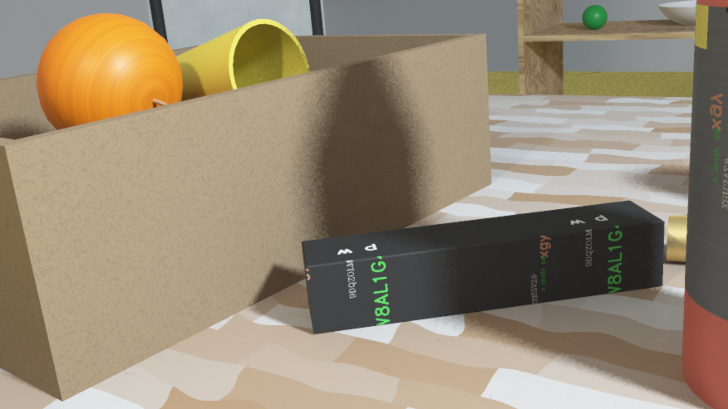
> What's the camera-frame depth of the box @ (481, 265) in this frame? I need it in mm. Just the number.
401
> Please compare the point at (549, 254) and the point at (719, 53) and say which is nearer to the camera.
point at (719, 53)
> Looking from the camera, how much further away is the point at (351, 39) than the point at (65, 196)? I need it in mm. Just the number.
325
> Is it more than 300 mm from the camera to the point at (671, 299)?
yes
